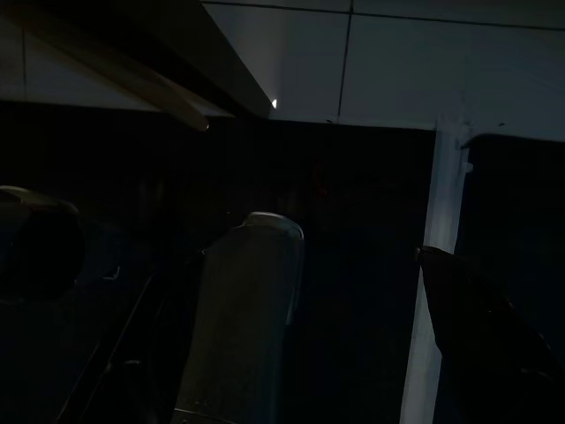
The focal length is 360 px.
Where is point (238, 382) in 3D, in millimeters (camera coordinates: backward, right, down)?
(-121, -15, 60)

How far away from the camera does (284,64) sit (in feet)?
1.91

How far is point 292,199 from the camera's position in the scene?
62.8cm

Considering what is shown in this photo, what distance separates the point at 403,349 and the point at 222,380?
63.2cm

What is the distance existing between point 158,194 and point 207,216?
3.80 inches

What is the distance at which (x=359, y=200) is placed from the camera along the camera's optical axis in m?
0.62

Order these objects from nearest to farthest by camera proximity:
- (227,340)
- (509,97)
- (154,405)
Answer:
(154,405)
(227,340)
(509,97)

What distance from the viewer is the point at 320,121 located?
1.965 feet

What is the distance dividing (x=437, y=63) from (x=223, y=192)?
412 millimetres

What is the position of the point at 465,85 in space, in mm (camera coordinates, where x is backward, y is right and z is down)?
(-564, 292, -195)

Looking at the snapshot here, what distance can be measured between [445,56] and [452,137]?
127 mm

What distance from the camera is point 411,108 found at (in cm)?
58.2

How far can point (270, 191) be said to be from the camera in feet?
2.06

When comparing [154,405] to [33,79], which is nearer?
[154,405]

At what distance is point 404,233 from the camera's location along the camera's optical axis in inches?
24.54

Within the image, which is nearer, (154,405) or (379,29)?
(154,405)

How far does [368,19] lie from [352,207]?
0.30 meters

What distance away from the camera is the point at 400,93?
57.9cm

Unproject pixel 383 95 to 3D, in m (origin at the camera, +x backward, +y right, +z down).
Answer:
(-0.582, 0.165, -0.183)

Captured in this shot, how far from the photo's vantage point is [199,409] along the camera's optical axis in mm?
108

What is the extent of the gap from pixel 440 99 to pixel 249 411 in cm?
58.5

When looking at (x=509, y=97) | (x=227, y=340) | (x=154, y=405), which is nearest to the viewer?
(x=154, y=405)

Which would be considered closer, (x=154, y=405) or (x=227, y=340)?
(x=154, y=405)
